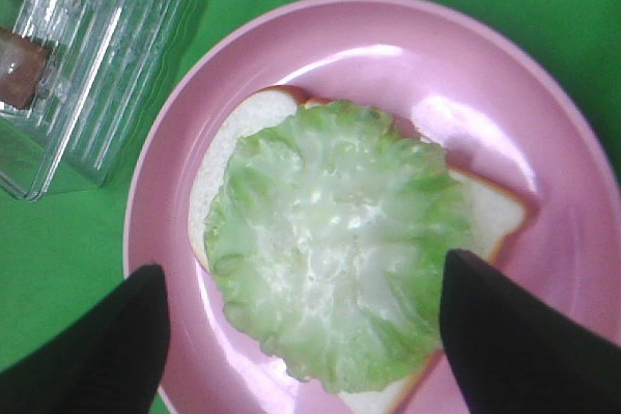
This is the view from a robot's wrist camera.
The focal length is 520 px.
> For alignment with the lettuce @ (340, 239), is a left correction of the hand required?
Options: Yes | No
No
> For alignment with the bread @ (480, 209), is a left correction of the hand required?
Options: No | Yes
No
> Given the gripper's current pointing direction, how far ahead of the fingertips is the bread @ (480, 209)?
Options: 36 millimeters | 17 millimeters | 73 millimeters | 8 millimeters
73 millimeters
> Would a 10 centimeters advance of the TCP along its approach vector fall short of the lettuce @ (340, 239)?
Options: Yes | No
No
